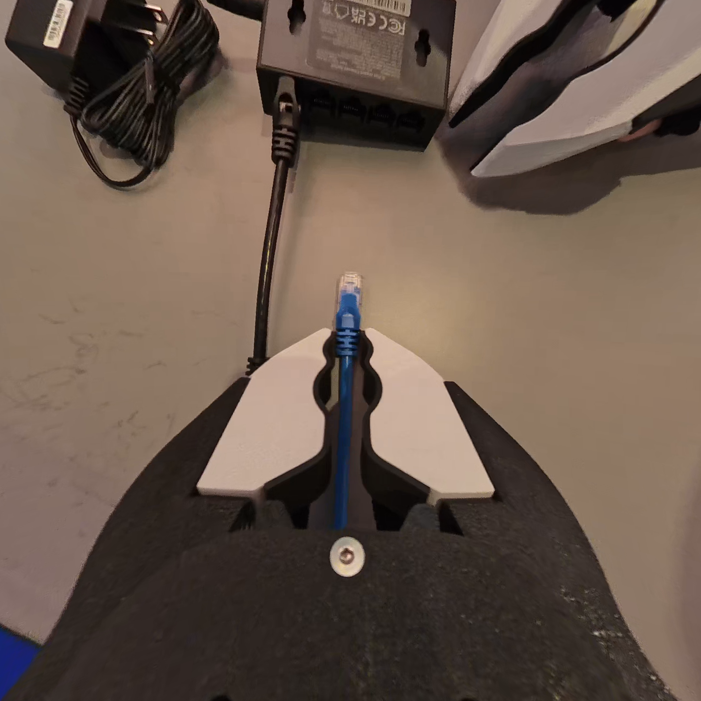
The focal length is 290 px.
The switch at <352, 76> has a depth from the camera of 125 millimeters.
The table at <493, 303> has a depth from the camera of 149 millimeters.
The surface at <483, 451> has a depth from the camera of 73 millimeters.
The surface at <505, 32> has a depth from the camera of 115 millimeters.
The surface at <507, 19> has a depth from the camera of 113 millimeters.
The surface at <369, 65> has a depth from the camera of 126 millimeters.
